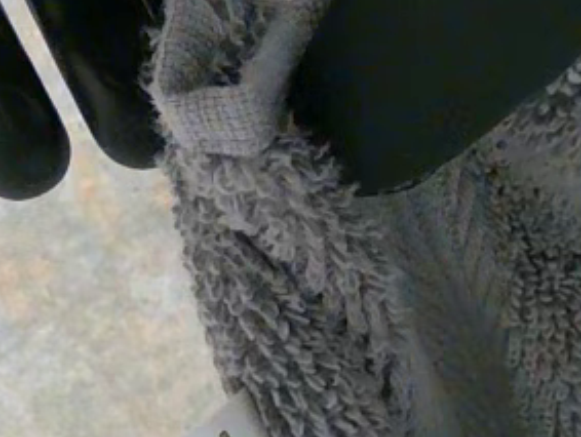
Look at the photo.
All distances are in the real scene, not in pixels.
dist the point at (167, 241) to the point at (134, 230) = 2.7 centimeters
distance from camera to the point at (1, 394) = 62.1 centimeters
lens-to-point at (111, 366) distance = 62.9 centimeters
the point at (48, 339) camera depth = 62.7 centimeters
